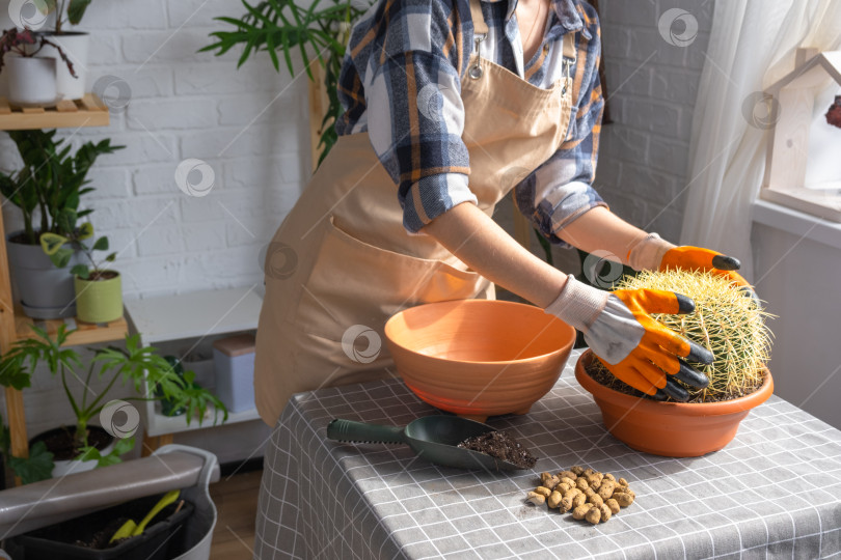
Q: The orange gardening glove at pixel 634,335 — depth? Measure in m. Just the number.
A: 1.76
Q: Looking at this photo, would you say the point at 641,93 is nearer to the camera than the terracotta bowl at pixel 671,417? (Y/N)
A: N
Q: How far is the grey plastic storage bin at pixel 235,371 from me, looking through this camera? Measure in m. Just the number.
A: 3.20
